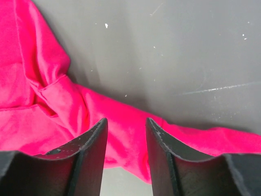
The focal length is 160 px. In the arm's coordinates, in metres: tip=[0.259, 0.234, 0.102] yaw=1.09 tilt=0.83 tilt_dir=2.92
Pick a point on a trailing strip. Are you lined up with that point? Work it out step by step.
Trailing strip: at (122, 127)
Where the gripper would land if it went straight down: (142, 110)
Offset right in the image ≈ -0.018 m
Offset up in the image ≈ -0.019 m
Image right, in the arm's axes = (cos(yaw), sin(yaw)) = (cos(1.09), sin(1.09)) = (0.462, 0.887)
Image up, in the arm's axes = (-sin(yaw), cos(yaw)) = (-0.887, 0.462)
Move = offset right × image right + offset up × image up = -0.018 × (0.462, 0.887) + (-0.019) × (-0.887, 0.462) = (0.009, -0.025) m
Goal = tip + move = (0.259, 0.234) + (0.009, -0.025) = (0.268, 0.209) m
Length of the move = √(0.009² + (-0.025)²) = 0.027 m
Lined up (within 0.02 m)? 0.027 ≥ 0.02, so no
